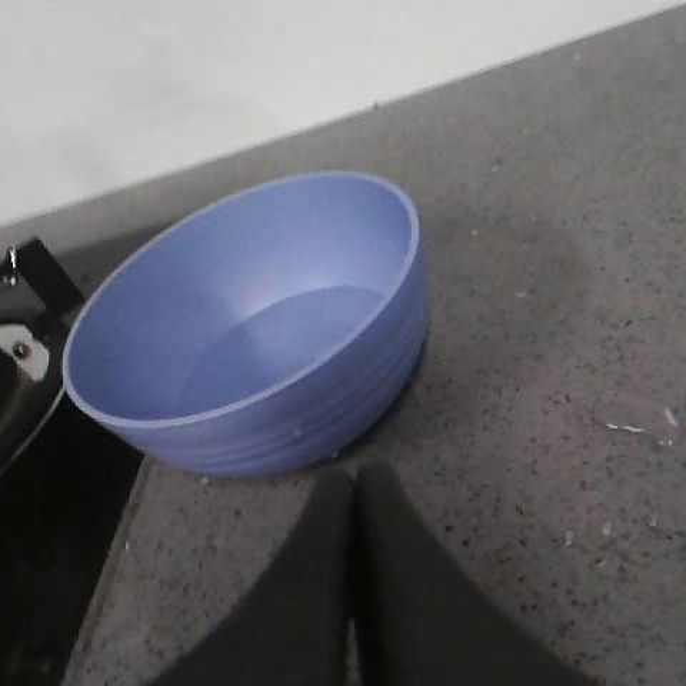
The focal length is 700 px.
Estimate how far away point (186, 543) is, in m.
0.279
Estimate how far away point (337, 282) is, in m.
0.346
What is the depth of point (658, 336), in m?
0.272
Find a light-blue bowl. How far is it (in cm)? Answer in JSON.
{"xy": [245, 346], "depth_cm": 33.6}
